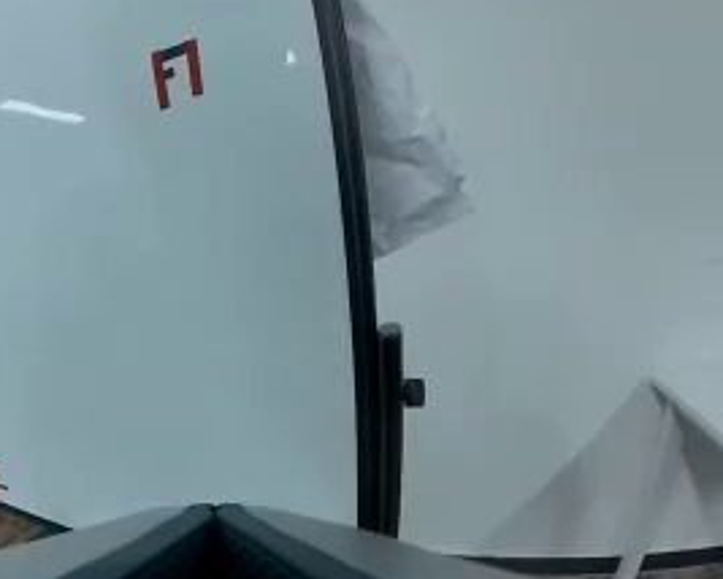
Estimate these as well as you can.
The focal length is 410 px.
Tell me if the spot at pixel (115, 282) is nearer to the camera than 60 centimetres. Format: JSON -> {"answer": true}
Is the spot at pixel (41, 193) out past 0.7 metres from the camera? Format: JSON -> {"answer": false}
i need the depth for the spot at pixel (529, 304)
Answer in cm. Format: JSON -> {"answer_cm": 95.2}
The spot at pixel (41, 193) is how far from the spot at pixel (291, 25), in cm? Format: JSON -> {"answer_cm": 31.7}
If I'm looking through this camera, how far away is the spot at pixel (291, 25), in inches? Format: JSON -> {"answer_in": 12.2}
